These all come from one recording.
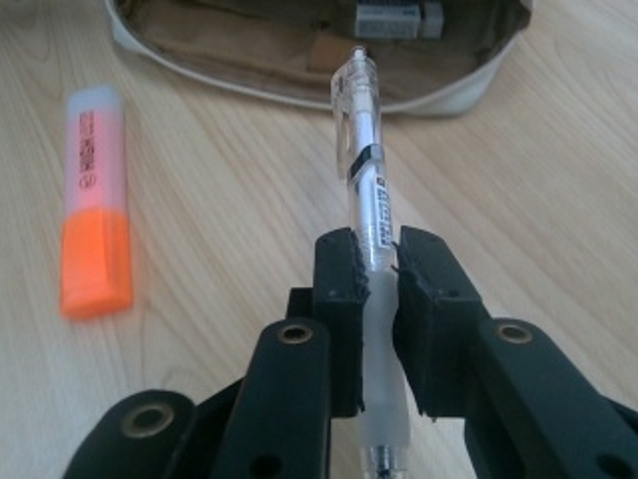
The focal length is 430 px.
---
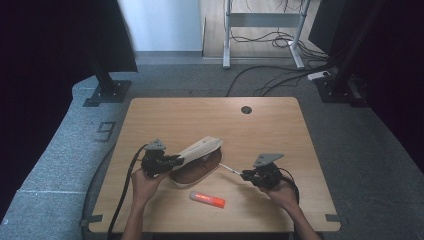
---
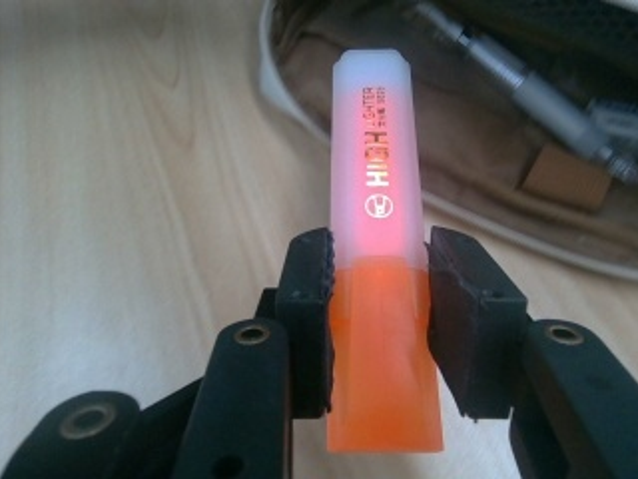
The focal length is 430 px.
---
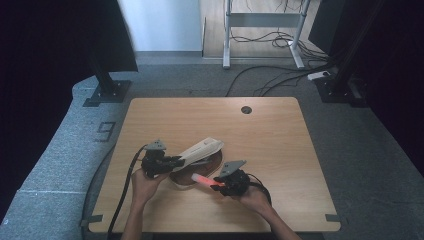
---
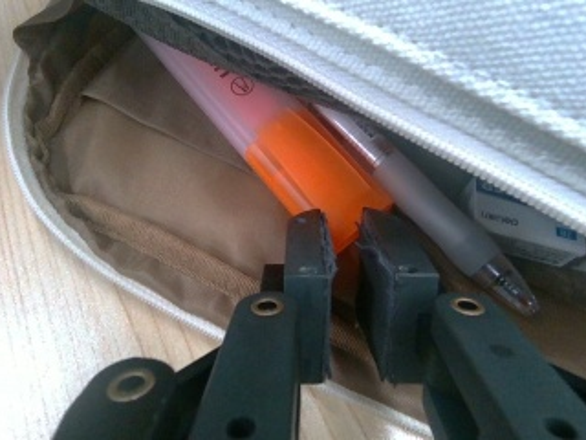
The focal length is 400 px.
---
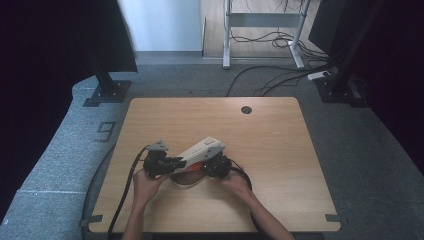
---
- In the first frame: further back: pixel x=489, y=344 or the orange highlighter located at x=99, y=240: The orange highlighter located at x=99, y=240
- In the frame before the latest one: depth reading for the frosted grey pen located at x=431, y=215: 9 centimetres
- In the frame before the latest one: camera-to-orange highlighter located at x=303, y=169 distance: 10 centimetres
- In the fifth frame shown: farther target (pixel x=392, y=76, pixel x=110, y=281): Pixel x=110, y=281
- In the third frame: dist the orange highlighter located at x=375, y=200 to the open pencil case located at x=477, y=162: 9 centimetres
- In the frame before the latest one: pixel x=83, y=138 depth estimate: 13 centimetres
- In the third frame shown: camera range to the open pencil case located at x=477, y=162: 17 centimetres
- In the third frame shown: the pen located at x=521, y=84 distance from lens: 17 centimetres
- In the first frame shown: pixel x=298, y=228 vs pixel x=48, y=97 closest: Pixel x=298, y=228
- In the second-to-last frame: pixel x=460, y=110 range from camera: 7 centimetres
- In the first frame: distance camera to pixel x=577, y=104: 19 centimetres
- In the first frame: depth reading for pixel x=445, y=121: 20 centimetres
